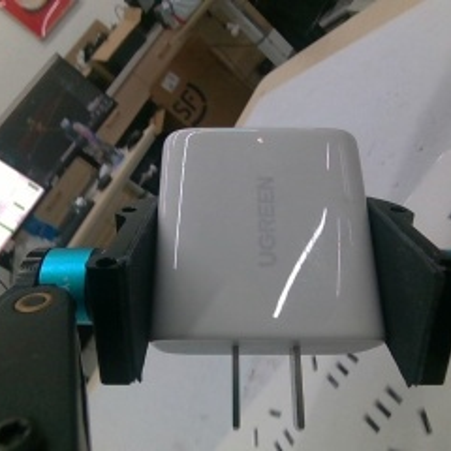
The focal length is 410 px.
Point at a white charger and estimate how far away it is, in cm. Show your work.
Location: (265, 286)
Endpoints: (156, 278), (374, 278)
Apparent span = 374 - 156 = 218 px
True span ≈ 4.0 cm
Distance from the camera = focal length · true span / apparent span = 410 · 4.0 / 218 = 7.5 cm
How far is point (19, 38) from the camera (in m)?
2.852
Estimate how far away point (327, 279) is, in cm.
7.3
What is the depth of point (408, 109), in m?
0.285
